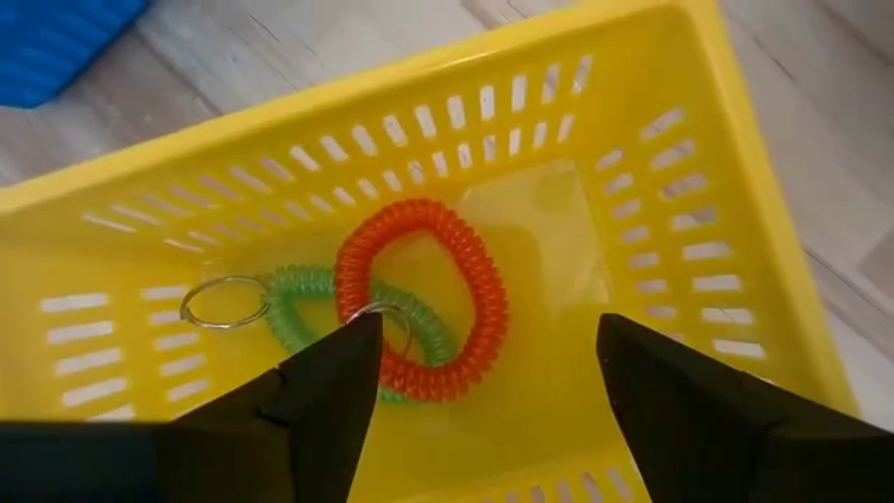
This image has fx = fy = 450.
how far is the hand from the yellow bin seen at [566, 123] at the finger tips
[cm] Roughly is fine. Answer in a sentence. The separation between the fingertips and the yellow bin seen at [566, 123] measures 6 centimetres.
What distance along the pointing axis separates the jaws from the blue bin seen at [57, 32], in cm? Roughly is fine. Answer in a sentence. The remaining forward travel before the fingers are even with the blue bin seen at [57, 32] is 5 centimetres.
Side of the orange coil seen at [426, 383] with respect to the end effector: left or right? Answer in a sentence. Relative to the end effector, the orange coil seen at [426, 383] falls on the left.
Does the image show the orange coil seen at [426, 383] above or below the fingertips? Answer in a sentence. The orange coil seen at [426, 383] appears below the fingertips in the image.
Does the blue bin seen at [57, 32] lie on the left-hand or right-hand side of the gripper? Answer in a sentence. Measured against the claw, the blue bin seen at [57, 32] lies left.
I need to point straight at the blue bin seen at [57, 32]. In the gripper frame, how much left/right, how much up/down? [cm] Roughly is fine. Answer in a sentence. The in-plane displacement from the gripper axis to the blue bin seen at [57, 32] amounts to 12 centimetres left and 7 centimetres up.
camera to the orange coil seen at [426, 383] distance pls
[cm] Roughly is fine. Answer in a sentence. The orange coil seen at [426, 383] sits 12 centimetres from the camera.
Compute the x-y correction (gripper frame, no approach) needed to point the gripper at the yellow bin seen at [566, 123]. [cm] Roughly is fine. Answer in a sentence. To center the yellow bin seen at [566, 123] on the tool axis, the gripper moves 2 centimetres right and 5 centimetres up.
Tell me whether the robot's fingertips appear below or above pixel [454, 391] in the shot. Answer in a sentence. In the shot, the robot's fingertips are above pixel [454, 391].
